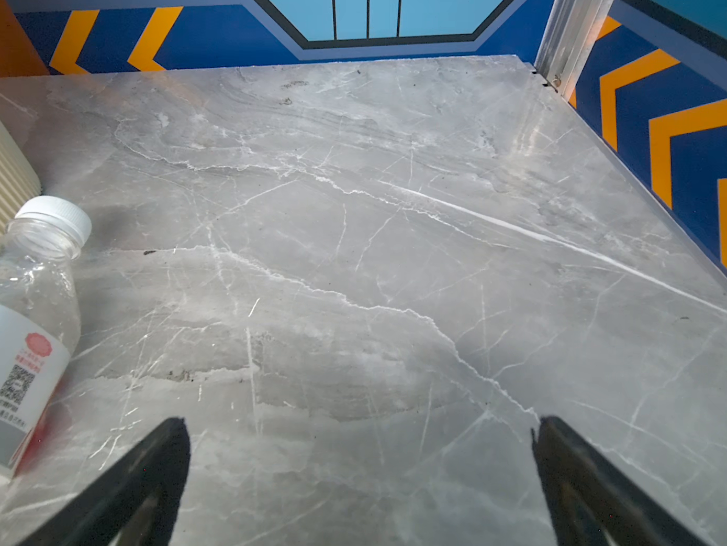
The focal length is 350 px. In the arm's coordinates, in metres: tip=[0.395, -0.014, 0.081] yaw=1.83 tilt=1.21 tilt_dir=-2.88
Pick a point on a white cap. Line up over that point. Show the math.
White cap: at (50, 209)
Spot straight below the gripper: (358, 488)
Error right in the image ≈ -0.165 m
Error up in the image ≈ 0.112 m
Image right, in the arm's axes = (cos(yaw), sin(yaw)) = (cos(1.83), sin(1.83)) = (-0.256, 0.967)
Image up, in the arm's axes = (-sin(yaw), cos(yaw)) = (-0.967, -0.256)
Move = error right × image right + error up × image up = -0.165 × (-0.256, 0.967) + 0.112 × (-0.967, -0.256) = (-0.066, -0.188) m
New position = tip + move = (0.395, -0.014) + (-0.066, -0.188) = (0.329, -0.202) m
Distance to move = √((-0.066)² + (-0.188)²) = 0.199 m
Lined up before the move (within 0.02 m)? 0.199 ≥ 0.02, so no
